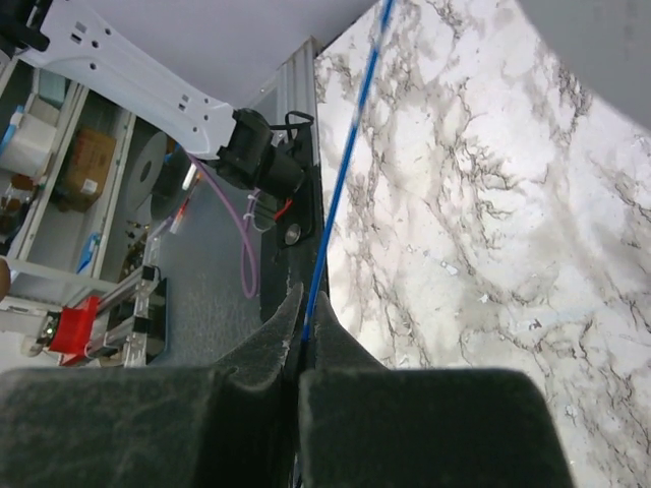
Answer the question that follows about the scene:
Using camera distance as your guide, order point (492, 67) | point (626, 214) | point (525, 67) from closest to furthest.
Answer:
point (626, 214) < point (525, 67) < point (492, 67)

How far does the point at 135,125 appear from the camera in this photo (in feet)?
8.211

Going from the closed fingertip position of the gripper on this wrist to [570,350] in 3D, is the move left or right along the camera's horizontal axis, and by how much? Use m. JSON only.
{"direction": "right", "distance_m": 0.177}

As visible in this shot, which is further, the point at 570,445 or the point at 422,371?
the point at 570,445

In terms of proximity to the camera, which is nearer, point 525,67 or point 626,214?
point 626,214

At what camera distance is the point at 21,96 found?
2143 mm

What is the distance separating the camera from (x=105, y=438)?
0.100 feet

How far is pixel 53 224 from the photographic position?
2.270 metres

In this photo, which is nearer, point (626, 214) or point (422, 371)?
point (422, 371)

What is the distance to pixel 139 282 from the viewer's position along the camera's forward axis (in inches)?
33.72

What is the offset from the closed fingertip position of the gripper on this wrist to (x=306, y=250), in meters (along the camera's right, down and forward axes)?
(-0.023, -0.015, 0.372)

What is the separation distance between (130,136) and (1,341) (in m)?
1.309

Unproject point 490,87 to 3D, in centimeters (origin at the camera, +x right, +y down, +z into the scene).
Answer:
(16.3, -16.0, 39.7)

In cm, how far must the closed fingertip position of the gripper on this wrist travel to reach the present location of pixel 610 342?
23.0

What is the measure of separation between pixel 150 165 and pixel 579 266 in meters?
0.893

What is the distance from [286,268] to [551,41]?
38.5 cm

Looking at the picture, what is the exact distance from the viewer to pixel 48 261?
2.171 meters

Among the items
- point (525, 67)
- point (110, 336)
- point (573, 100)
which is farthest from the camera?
point (110, 336)

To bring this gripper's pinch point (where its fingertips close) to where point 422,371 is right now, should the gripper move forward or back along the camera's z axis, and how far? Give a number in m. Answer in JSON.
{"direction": "back", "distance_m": 0.115}

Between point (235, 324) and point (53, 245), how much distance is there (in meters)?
2.171

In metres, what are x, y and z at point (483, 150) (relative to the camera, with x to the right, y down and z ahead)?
(0.149, -0.092, 0.381)

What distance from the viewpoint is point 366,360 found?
83mm

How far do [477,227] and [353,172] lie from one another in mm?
195

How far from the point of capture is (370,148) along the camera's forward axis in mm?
497

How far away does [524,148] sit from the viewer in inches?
13.85

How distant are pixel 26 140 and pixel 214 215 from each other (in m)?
1.840

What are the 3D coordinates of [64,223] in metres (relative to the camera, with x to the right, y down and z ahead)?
(-1.554, -0.140, 2.322)
